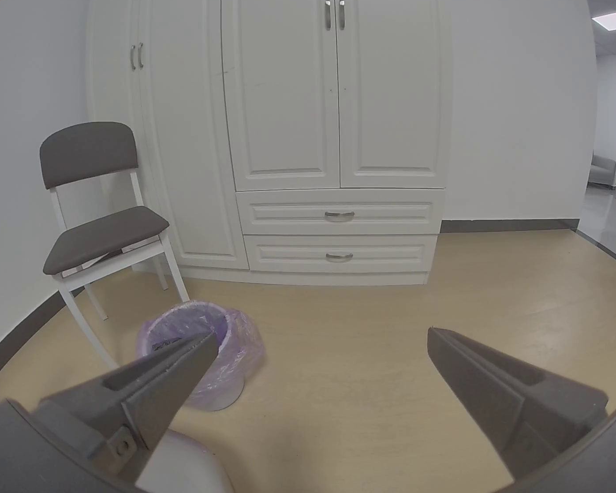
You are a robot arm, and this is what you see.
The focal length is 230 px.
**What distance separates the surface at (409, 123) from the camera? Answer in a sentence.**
It's roughly 0.653 m from the lens.

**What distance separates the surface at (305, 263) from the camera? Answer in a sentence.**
It's roughly 0.970 m from the lens.

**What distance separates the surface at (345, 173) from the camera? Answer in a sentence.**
It's roughly 0.767 m from the lens.

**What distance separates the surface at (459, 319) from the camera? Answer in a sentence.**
It's roughly 0.760 m from the lens.

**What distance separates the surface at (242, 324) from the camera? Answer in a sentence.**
It's roughly 0.584 m from the lens.

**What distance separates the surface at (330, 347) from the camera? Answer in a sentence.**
It's roughly 0.740 m from the lens.

